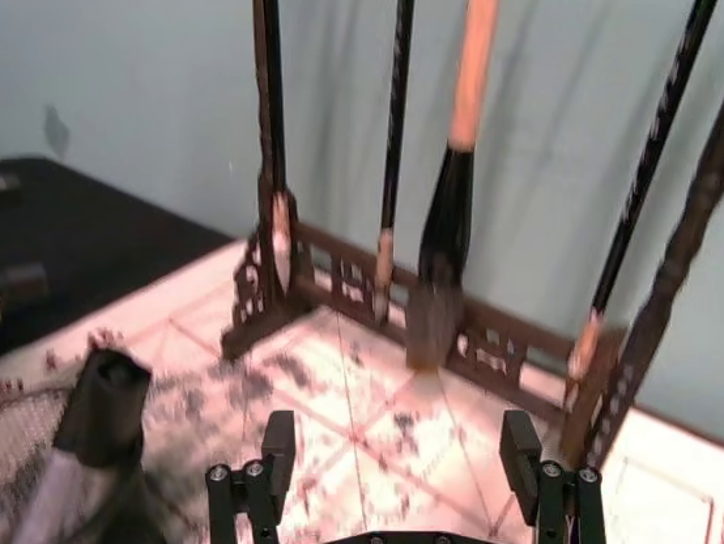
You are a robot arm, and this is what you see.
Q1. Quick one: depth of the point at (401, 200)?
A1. about 42.5 cm

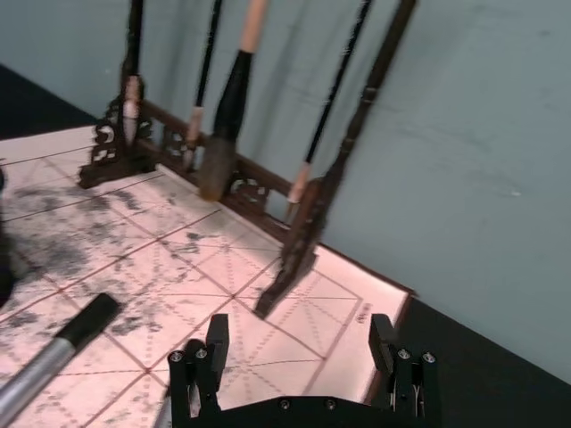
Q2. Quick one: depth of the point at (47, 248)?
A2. about 30.5 cm

